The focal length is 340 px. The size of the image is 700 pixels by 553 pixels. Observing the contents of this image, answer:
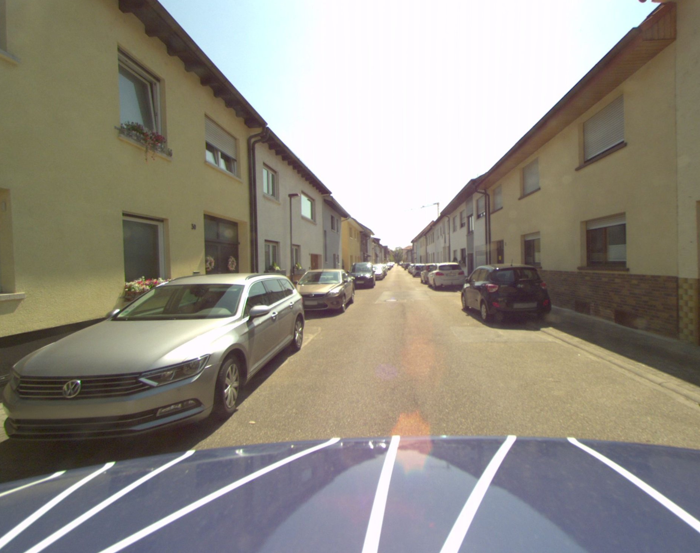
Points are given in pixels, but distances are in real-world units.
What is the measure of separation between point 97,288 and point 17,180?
1.78 m

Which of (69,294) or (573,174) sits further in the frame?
(573,174)

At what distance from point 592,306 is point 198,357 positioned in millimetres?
8986

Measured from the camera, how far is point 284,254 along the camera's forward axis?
14740mm

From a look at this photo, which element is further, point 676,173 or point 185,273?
point 185,273

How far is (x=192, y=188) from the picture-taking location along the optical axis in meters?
8.44

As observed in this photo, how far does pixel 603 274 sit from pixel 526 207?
5.54m

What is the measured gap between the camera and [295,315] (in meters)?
6.55

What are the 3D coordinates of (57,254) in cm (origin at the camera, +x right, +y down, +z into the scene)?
(-399, -31, 538)

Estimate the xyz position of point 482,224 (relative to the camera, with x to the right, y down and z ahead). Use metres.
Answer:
(7.82, -3.04, 18.91)

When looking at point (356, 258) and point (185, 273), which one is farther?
point (356, 258)

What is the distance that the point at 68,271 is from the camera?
5.54 meters

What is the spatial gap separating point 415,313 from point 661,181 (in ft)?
23.4

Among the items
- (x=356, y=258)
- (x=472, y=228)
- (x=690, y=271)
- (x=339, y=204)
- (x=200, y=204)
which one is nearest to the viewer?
(x=690, y=271)

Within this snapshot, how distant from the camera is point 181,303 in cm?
587

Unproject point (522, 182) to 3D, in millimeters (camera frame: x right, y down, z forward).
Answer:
(7043, -3802, 12928)

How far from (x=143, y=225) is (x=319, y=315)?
20.3 ft

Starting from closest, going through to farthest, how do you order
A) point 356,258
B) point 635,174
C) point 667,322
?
1. point 667,322
2. point 635,174
3. point 356,258

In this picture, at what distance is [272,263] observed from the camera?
1423 centimetres

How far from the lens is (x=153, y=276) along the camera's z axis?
7.46 meters

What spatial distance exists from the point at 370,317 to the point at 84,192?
289 inches

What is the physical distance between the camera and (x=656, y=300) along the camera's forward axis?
587 centimetres

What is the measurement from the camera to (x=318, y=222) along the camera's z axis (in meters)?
20.5
